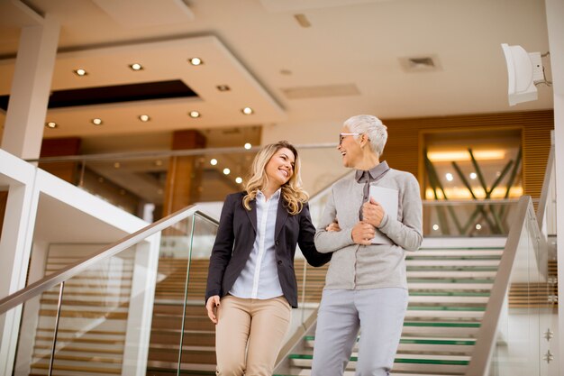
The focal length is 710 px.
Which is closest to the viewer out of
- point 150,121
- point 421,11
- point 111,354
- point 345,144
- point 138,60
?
point 345,144

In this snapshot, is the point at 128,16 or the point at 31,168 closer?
the point at 31,168

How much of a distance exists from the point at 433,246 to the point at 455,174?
3.40 metres

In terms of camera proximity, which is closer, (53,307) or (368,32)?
(53,307)

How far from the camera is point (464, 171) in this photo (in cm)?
1131

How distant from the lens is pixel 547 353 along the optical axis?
191 inches

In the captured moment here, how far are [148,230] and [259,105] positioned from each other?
729 cm

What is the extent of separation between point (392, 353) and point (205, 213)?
1.99m

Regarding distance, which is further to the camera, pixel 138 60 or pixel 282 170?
pixel 138 60

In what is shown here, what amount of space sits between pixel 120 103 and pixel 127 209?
7.17 feet

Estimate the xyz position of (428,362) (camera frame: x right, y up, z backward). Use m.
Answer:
(1.03, -1.23, -4.99)

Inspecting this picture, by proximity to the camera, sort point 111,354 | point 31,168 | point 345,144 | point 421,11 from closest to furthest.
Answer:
point 345,144 → point 111,354 → point 31,168 → point 421,11

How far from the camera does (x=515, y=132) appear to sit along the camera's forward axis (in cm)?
1127

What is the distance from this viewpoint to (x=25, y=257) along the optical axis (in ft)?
21.4

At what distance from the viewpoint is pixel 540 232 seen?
5.73m

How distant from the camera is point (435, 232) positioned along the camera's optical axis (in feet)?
31.6

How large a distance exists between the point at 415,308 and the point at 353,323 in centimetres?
334

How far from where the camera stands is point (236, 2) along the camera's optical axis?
8305 mm

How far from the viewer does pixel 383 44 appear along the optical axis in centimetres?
912

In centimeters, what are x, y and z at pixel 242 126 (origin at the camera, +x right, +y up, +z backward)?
(-68, 106, -1227)

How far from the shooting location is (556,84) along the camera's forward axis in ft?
16.1

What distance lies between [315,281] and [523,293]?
2.39m

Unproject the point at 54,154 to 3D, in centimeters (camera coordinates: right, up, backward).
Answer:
(-424, 62, -1319)
